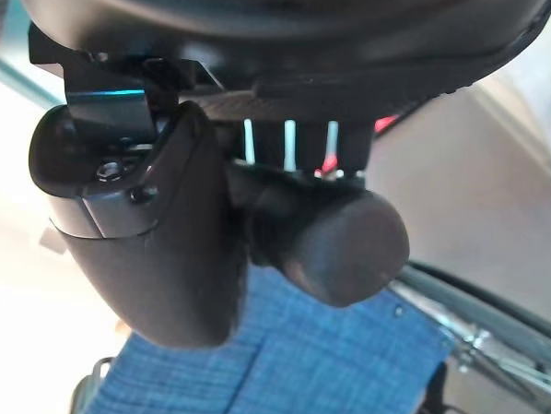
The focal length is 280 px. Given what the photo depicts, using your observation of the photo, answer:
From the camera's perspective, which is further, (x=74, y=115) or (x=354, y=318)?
(x=354, y=318)

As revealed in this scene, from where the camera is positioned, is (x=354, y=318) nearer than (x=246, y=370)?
No

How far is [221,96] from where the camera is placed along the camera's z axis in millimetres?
64

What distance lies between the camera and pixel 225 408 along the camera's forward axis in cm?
19.0

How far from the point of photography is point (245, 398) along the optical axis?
0.196 metres

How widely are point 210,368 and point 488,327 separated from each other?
0.251 meters

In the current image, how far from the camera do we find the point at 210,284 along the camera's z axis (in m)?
0.068

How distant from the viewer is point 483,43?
48 millimetres

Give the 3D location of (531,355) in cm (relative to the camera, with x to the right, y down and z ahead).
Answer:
(23.2, 13.5, 24.6)

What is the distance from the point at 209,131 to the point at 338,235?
0.039 meters

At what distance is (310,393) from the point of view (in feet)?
0.741

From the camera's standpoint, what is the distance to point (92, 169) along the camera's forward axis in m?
0.053

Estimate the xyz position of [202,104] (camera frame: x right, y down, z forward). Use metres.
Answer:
(-0.019, -0.026, 0.071)

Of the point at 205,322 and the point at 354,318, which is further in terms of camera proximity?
the point at 354,318

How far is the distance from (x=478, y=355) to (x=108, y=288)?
40.8 centimetres

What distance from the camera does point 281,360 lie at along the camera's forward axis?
0.694 ft

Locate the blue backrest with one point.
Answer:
(287, 369)

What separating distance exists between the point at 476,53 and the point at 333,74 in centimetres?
2.5
